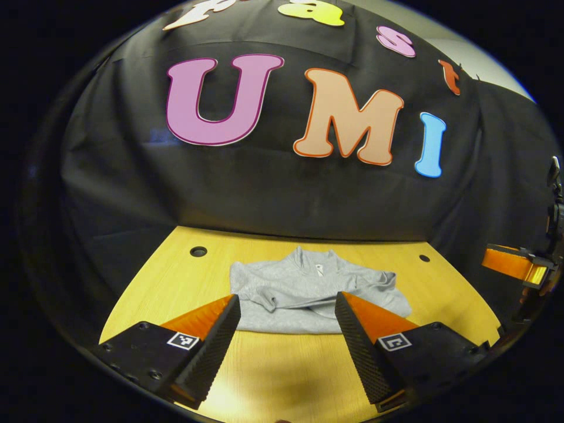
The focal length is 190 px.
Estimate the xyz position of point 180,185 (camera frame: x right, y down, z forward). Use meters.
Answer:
(-0.310, -0.091, 0.511)

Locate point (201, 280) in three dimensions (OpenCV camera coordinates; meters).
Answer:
(-0.204, 0.194, 0.411)

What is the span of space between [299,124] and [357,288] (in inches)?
19.70

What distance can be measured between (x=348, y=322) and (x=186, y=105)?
1.920ft

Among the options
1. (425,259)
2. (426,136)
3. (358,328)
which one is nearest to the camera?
(358,328)

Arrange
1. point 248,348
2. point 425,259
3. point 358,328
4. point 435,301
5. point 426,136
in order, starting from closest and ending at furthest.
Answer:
point 358,328 → point 248,348 → point 435,301 → point 426,136 → point 425,259

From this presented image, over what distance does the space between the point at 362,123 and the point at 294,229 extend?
1.397 feet

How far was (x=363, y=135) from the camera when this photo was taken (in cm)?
45.9

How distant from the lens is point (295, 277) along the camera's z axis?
0.452 meters

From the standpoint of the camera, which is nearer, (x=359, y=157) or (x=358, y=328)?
(x=358, y=328)

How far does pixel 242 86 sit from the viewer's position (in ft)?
1.217

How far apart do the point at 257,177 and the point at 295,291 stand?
13.94 inches

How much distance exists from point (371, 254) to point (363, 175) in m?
0.303

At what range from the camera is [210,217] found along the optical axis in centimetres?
57.8

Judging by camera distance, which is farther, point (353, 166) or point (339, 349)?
point (353, 166)

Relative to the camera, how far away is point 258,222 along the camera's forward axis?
591mm

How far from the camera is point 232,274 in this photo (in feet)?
1.415

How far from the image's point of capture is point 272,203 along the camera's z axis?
558 mm

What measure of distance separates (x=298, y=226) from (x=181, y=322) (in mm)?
525

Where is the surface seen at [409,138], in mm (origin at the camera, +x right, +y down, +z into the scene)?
(407, -273, 460)

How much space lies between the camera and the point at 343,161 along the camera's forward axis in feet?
1.637

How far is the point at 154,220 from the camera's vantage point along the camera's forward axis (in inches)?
21.94

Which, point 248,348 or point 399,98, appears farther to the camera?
point 399,98
